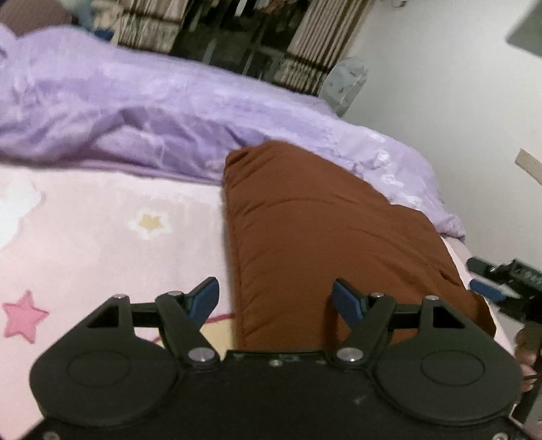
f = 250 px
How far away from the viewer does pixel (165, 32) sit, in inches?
Pixel (165, 32) has a depth from the camera of 59.5 in.

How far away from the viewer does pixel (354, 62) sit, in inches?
Pixel (354, 62) has a depth from the camera of 80.2 in.

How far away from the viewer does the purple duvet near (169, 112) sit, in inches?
The purple duvet near (169, 112) has a depth from the camera of 14.1 in.

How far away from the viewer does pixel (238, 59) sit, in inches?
Pixel (238, 59) has a depth from the camera of 115.7 in.

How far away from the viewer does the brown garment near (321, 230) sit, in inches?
The brown garment near (321, 230) has a depth from the camera of 8.0 in.

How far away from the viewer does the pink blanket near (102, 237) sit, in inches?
The pink blanket near (102, 237) has a depth from the camera of 8.5 in.

